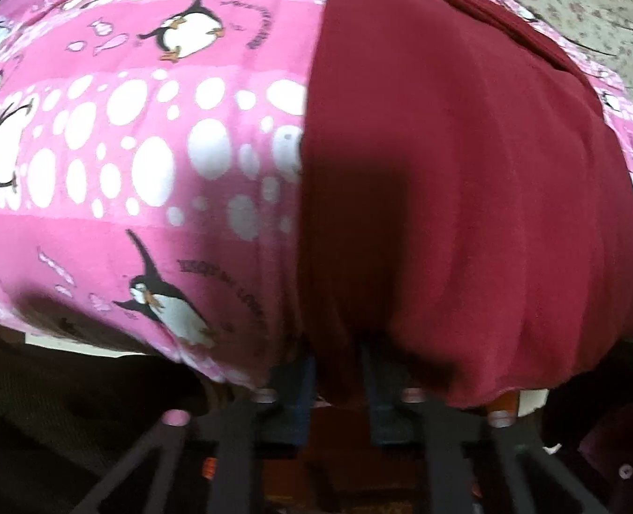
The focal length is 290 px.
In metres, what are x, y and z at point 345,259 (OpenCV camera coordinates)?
(0.010, 0.001, 0.098)

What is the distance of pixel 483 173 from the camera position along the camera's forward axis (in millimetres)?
92

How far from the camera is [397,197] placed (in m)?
0.09

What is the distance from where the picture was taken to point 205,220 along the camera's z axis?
0.312ft

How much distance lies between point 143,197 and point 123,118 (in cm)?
3.7

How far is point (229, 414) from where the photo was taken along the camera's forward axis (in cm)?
7.0

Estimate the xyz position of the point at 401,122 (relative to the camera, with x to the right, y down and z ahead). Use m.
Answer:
(0.029, -0.048, 0.092)

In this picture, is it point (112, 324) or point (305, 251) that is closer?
point (305, 251)

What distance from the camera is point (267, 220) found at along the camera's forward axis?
9.9 centimetres

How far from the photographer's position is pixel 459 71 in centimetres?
9.6

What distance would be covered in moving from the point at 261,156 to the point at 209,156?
1.9 centimetres

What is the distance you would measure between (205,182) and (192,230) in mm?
17

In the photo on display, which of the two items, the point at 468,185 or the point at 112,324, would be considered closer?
the point at 468,185

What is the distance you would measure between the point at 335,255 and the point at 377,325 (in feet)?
0.10

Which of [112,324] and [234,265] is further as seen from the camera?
[112,324]

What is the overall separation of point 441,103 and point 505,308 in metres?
0.08

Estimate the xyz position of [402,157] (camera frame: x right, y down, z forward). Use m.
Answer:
(0.029, -0.034, 0.091)

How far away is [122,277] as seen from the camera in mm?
99

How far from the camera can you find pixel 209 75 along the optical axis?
3.76 inches

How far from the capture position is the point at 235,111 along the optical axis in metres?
0.10
